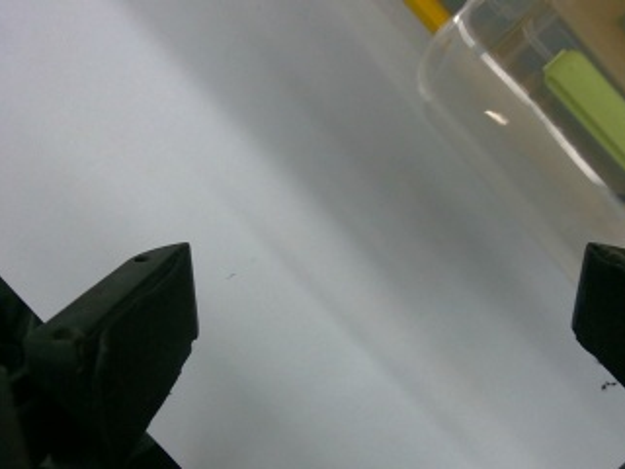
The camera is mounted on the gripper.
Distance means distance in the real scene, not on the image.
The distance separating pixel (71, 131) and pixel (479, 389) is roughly 34 centimeters.
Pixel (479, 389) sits 28 centimeters from the camera.
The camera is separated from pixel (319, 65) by 29 centimeters.
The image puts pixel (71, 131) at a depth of 31 centimeters.
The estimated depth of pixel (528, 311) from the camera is 28 centimeters.
